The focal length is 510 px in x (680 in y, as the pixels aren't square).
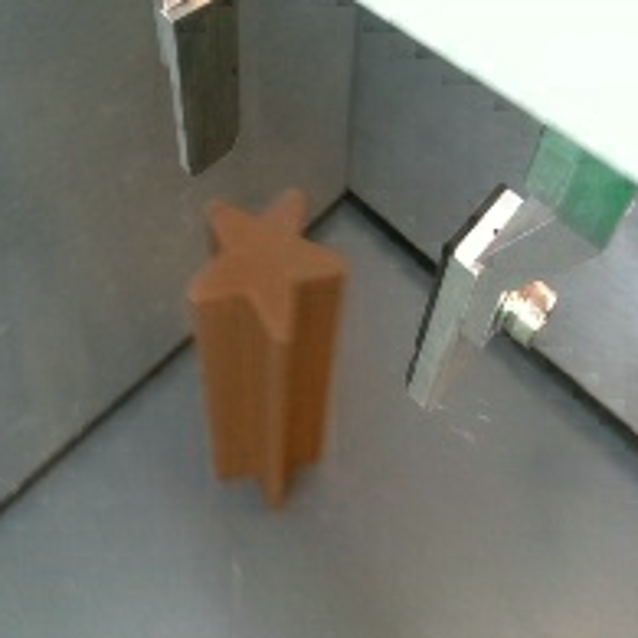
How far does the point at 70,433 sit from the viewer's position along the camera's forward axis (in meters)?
0.23

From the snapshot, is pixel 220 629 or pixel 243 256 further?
pixel 220 629

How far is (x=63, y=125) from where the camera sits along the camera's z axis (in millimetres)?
232

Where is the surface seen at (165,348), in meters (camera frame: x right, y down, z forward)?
(-0.081, 0.012, 0.264)

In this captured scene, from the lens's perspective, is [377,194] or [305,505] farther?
[377,194]

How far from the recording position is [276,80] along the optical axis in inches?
11.48

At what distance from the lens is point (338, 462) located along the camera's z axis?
0.828 feet

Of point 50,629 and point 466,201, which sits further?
point 466,201

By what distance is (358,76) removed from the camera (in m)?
0.33

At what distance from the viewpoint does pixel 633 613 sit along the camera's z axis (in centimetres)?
23.0

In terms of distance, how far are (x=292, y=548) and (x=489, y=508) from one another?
0.311 ft

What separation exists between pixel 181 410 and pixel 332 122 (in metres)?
0.16

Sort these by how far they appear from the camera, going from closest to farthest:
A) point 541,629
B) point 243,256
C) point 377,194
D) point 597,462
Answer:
point 243,256
point 541,629
point 597,462
point 377,194

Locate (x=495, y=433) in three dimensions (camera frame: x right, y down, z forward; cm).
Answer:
(9.0, 4.4, 26.8)

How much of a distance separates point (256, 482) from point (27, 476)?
0.11 m

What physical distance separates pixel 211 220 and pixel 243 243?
15 millimetres

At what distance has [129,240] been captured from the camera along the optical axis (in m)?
0.25

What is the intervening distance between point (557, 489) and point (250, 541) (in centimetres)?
15.0

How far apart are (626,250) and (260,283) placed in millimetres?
199

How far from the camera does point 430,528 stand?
24.0 cm

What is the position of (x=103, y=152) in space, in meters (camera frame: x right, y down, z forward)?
(-0.105, -0.061, 0.243)

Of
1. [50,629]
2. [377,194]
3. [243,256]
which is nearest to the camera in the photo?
[243,256]

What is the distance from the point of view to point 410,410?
0.886ft
